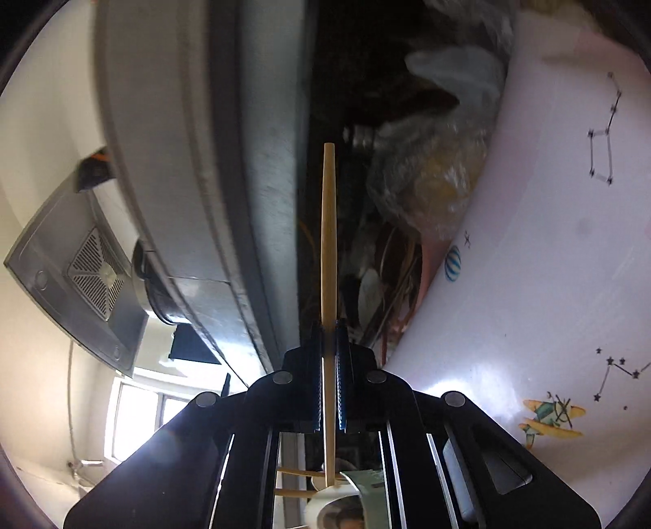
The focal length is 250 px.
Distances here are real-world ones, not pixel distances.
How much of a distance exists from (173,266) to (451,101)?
0.341 meters

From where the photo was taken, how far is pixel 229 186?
0.536 feet

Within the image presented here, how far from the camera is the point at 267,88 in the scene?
13.8cm

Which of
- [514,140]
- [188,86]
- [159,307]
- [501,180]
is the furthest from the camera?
[159,307]

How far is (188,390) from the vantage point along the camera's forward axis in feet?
5.017

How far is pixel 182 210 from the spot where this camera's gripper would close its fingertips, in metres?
0.145

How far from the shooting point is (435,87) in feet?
0.723

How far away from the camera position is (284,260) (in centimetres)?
27.8

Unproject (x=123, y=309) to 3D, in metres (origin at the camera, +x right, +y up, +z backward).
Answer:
(-1.049, -0.211, -0.916)

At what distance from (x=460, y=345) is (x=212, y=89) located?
1.008 ft

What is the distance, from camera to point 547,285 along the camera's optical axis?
0.127 metres

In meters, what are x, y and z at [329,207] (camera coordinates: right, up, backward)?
(-0.002, 0.029, -0.117)

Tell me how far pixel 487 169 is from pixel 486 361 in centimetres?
17.8

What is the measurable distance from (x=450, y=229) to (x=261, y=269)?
0.217m

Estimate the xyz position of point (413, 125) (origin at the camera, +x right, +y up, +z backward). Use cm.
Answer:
(9.7, 17.1, -25.6)

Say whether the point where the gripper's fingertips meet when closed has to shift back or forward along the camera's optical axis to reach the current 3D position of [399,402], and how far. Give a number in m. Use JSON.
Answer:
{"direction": "back", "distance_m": 0.065}

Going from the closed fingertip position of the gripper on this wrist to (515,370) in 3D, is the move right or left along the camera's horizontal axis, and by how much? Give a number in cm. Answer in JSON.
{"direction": "right", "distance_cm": 14.8}

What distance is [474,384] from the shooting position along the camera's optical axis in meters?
0.202

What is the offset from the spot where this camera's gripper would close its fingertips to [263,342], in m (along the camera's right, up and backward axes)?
(-0.096, -0.066, -0.193)

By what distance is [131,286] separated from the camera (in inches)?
39.47

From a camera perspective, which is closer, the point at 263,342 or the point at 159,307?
the point at 263,342

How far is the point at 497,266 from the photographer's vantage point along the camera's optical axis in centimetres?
18.4

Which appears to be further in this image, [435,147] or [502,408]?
[435,147]

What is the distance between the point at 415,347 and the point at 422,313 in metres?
0.058

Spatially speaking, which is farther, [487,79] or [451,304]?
[451,304]

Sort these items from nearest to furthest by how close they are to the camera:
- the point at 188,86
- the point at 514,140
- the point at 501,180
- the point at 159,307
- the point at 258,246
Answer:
the point at 188,86 < the point at 514,140 < the point at 501,180 < the point at 258,246 < the point at 159,307

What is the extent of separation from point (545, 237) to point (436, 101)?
0.649ft
